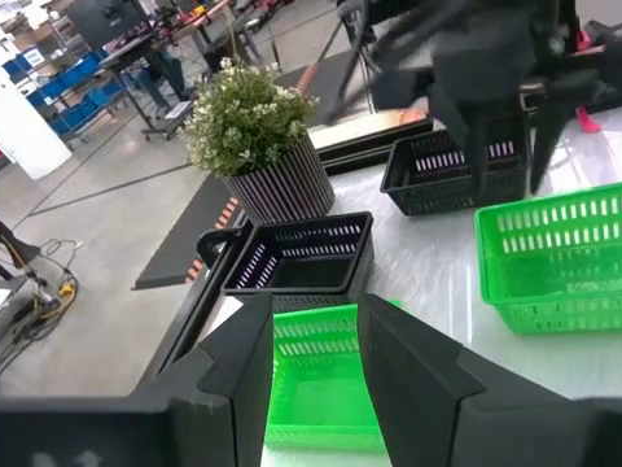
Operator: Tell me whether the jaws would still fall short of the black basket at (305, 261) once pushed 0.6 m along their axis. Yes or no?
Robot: No.
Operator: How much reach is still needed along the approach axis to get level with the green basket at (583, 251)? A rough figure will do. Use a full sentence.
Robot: In the gripper's forward direction, the gap from the tips to the green basket at (583, 251) measures 0.24 m.
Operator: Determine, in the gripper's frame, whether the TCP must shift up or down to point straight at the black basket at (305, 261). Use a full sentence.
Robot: To aim directly at the black basket at (305, 261), the end effector must shift, in its own frame, down.
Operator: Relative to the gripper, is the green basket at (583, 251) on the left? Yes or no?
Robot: No.
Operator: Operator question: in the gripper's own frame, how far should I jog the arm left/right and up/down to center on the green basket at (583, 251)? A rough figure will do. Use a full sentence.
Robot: To center the green basket at (583, 251) on the tool axis, the gripper moves 0.26 m right and 0.08 m down.
